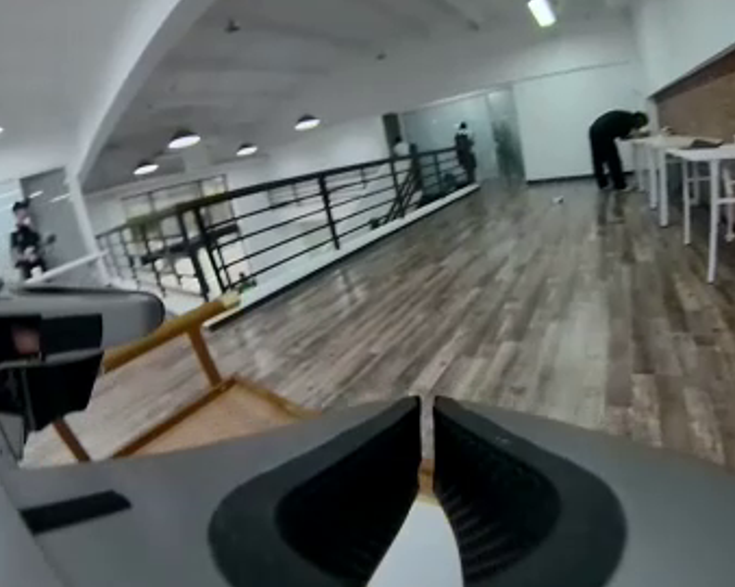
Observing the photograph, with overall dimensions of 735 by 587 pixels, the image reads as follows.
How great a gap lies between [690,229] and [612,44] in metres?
3.834

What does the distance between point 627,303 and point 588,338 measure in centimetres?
41.3

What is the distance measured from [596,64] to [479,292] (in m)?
4.776

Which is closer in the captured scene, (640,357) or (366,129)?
(640,357)

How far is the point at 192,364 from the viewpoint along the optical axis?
2.141 m

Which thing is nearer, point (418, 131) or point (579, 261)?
point (579, 261)

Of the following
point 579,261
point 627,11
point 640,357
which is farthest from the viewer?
point 627,11

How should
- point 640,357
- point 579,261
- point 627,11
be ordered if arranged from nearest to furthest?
1. point 640,357
2. point 579,261
3. point 627,11

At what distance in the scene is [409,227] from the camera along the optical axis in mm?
4487

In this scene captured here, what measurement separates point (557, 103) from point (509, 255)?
11.934 ft

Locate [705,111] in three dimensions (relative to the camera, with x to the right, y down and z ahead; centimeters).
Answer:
(302.7, -156.1, 172.8)

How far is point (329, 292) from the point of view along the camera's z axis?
9.192ft

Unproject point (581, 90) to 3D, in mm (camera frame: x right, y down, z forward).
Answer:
(3347, -3188, 3883)

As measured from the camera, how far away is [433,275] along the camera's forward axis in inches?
102.02

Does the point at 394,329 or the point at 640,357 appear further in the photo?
the point at 394,329

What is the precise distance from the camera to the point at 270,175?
518.2 cm

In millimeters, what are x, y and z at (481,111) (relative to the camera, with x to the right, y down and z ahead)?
(1817, -2962, 4624)

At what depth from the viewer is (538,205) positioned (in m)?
3.940

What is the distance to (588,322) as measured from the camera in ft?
4.732

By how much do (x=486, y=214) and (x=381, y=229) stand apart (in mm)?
1441

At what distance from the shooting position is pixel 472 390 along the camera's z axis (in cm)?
130.8

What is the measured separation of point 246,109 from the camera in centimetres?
513.8

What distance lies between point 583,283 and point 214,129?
6110 millimetres
